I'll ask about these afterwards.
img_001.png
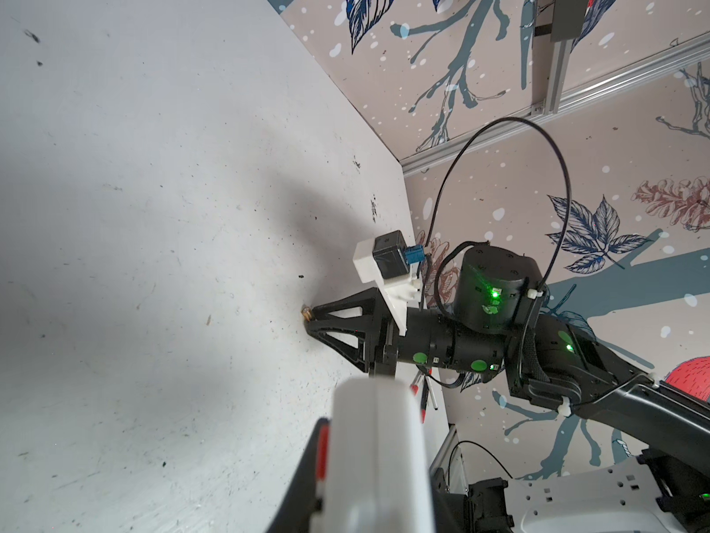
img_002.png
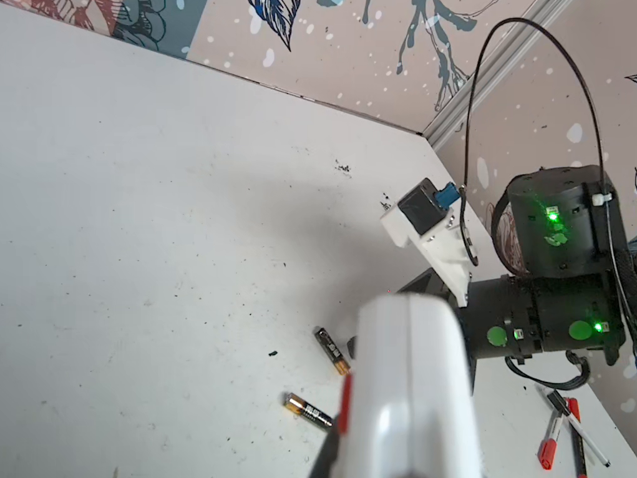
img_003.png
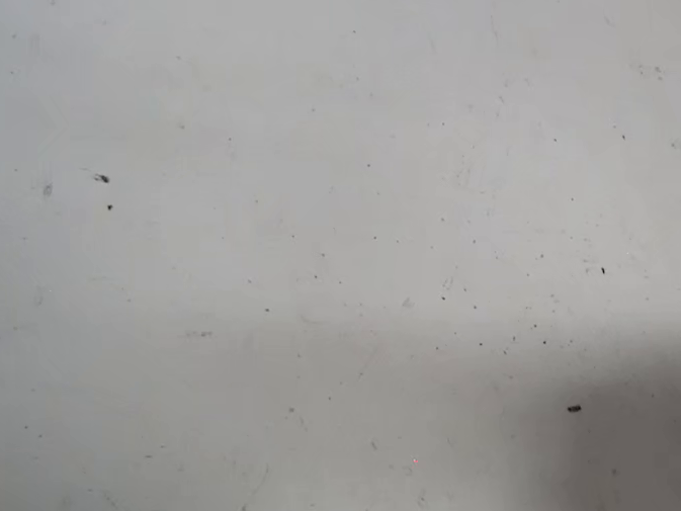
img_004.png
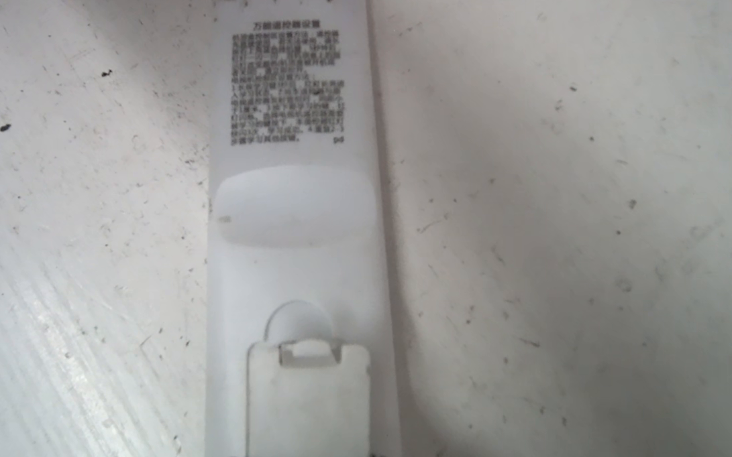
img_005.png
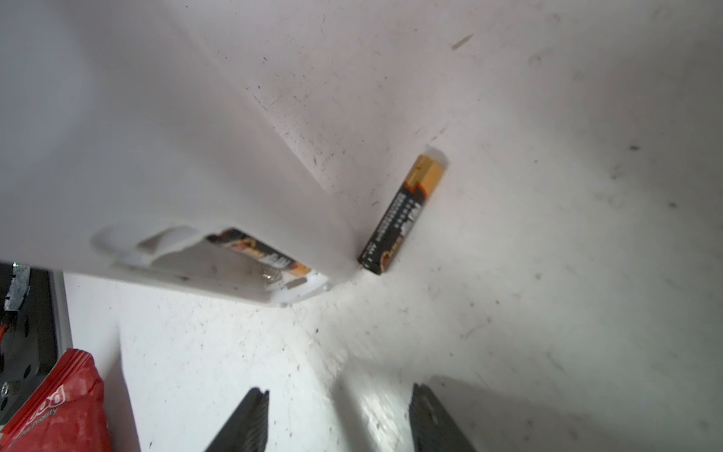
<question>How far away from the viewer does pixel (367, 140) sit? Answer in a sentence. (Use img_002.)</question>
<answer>I'd say 719 mm.</answer>
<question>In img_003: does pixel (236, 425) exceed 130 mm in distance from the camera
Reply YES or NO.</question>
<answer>YES</answer>
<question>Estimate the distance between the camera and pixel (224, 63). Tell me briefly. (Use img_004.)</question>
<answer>127 mm.</answer>
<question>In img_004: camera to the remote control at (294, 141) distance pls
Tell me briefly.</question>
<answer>122 mm.</answer>
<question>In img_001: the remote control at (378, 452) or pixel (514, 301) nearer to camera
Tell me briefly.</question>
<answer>The remote control at (378, 452), I think.</answer>
